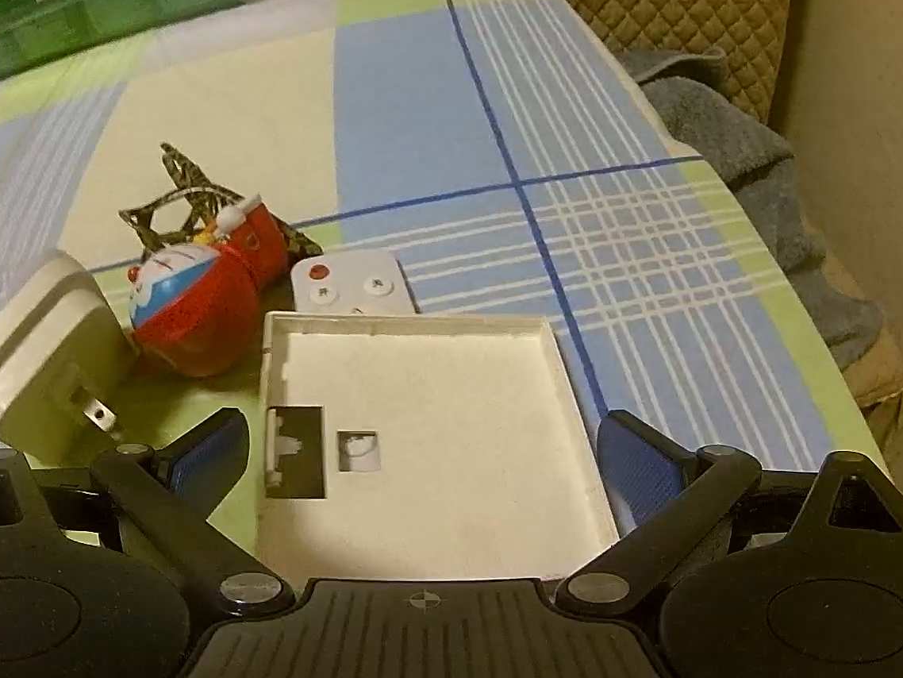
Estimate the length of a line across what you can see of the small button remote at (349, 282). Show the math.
True size ≈ 4.0 cm
Edges: (292, 282), (406, 282)
Size in the image = 406 - 292 = 114 px
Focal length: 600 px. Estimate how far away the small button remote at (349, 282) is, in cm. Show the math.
Distance = focal length · true size / size in the image = 600 · 4.0 / 114 = 21.1 cm
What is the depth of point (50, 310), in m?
0.15
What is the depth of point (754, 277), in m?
0.20
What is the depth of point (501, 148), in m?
0.26
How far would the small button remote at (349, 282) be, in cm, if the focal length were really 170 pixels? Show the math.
Distance = focal length · true size / size in the image = 170 · 4.0 / 114 = 6.0 cm
